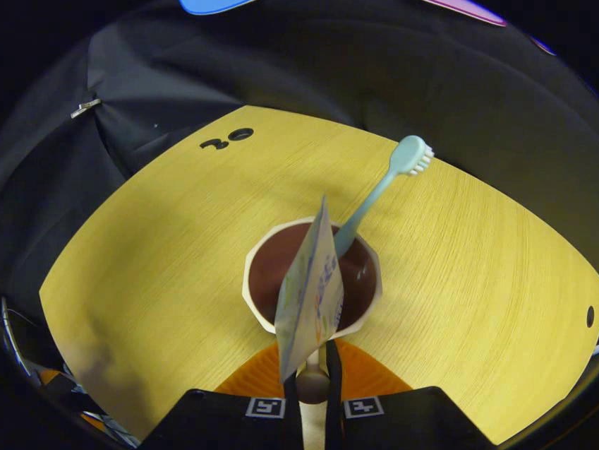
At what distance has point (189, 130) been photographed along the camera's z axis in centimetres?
58.0

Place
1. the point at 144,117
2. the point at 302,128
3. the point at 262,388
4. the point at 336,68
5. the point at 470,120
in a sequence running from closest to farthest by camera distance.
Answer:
the point at 262,388
the point at 470,120
the point at 336,68
the point at 302,128
the point at 144,117

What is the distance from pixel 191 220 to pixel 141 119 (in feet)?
1.868

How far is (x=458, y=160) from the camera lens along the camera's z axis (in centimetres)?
29.2

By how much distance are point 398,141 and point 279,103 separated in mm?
280

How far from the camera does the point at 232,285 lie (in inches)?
8.92

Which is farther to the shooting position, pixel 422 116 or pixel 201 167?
pixel 201 167

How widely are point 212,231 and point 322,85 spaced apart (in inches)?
13.00

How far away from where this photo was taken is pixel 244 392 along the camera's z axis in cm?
7.0

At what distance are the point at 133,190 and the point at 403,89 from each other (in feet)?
1.674

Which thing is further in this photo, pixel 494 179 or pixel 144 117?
pixel 144 117

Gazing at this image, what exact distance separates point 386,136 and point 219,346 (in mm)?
436

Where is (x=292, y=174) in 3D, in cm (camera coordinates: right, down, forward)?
(-1.1, -8.4, 32.7)

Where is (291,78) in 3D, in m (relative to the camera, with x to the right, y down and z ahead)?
(-0.018, -0.318, 0.348)

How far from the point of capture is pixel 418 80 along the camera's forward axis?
0.701ft

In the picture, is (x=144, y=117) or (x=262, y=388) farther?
(x=144, y=117)

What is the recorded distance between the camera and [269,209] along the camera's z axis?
0.289 m

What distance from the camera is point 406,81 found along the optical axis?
0.230 metres

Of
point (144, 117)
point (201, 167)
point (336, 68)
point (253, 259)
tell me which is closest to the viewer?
point (253, 259)

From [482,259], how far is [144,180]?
0.585 m

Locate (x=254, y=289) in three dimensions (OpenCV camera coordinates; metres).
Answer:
(-0.024, 0.038, 0.114)

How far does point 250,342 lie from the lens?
0.610 ft

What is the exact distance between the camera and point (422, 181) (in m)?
0.295
